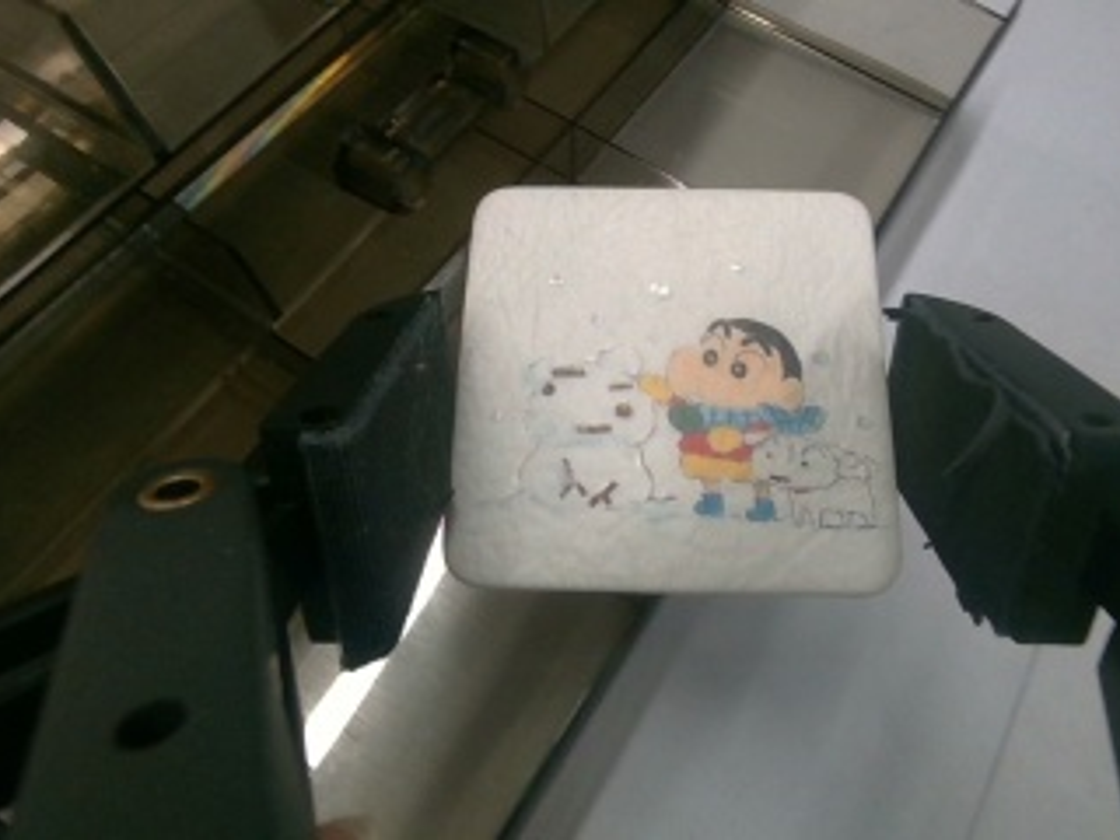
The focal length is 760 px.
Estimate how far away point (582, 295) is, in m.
0.096
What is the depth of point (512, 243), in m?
0.099
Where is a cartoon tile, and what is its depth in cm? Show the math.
Position in the image: (673, 435)
Endpoints: (460, 390), (883, 390)
Size in the image = 883 - 460 = 423 px
Physical size ~ 5.2 cm
Distance = focal length * physical size / size in the image = 760 * 5.2 / 423 = 9.3 cm
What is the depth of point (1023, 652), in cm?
13.5
